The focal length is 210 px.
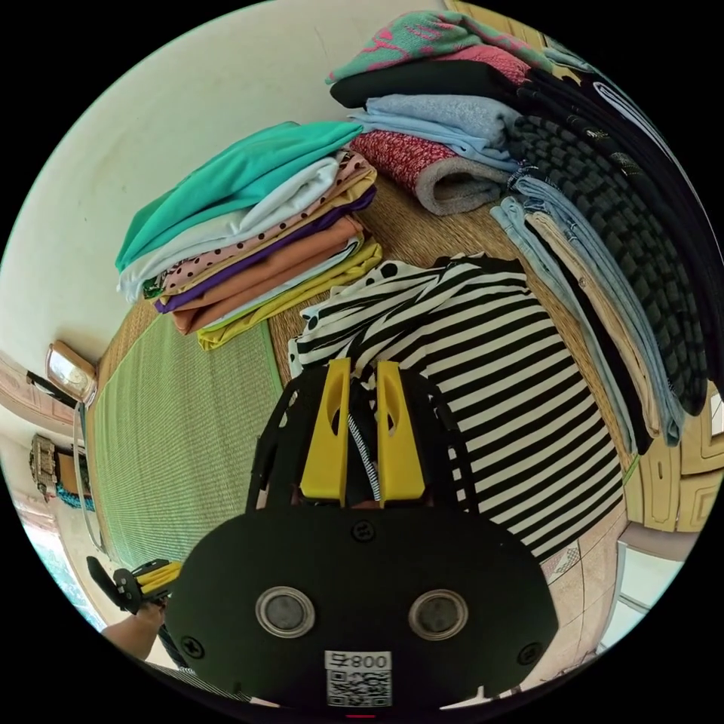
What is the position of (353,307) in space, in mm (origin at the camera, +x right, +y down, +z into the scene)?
(-13, -60, 213)

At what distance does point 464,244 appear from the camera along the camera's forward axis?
26.7 centimetres

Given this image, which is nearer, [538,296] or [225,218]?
[225,218]

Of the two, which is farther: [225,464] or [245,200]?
[225,464]

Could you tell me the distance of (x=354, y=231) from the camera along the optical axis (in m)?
0.217

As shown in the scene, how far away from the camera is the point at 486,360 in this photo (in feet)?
0.600

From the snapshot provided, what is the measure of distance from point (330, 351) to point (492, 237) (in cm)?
30.7

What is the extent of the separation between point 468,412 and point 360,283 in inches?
6.74

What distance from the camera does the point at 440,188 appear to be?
28.8 cm

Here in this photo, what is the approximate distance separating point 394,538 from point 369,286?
0.716 ft

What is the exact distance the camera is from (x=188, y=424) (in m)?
0.271

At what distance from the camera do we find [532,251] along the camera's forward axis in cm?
23.2

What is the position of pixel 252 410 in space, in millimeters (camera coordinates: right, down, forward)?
(-151, 59, 254)

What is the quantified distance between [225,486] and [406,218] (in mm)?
496

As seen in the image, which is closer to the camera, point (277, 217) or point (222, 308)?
point (277, 217)

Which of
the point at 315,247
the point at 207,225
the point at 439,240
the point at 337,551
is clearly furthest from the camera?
the point at 439,240

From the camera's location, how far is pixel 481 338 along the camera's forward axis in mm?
190

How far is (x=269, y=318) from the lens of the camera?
0.307 metres

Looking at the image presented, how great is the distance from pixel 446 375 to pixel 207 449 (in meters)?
0.334

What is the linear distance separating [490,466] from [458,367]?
0.094 meters

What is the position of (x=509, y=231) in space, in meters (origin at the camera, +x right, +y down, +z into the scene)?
(0.234, -0.219, 0.256)

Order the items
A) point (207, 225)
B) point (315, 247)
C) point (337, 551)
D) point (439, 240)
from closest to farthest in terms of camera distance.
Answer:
point (337, 551) → point (207, 225) → point (315, 247) → point (439, 240)

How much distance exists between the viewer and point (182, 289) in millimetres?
186
